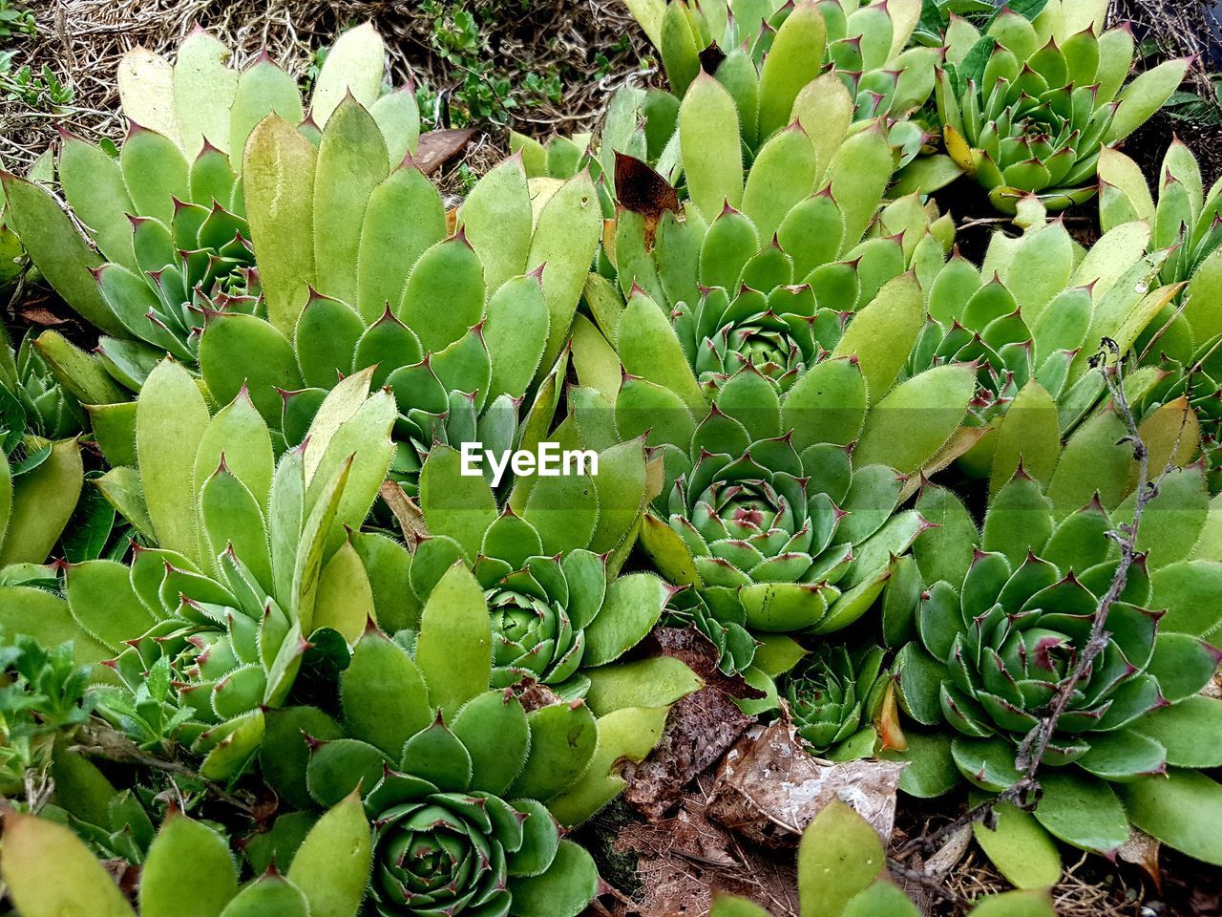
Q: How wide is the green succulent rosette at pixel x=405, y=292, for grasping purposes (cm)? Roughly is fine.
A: 10 cm.
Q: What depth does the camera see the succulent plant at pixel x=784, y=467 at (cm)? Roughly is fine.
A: 42 cm.
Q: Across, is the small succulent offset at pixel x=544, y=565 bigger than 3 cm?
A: Yep.
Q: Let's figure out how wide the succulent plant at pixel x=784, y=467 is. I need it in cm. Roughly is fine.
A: 11 cm.
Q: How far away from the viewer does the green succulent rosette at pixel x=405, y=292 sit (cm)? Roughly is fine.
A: 42 cm.
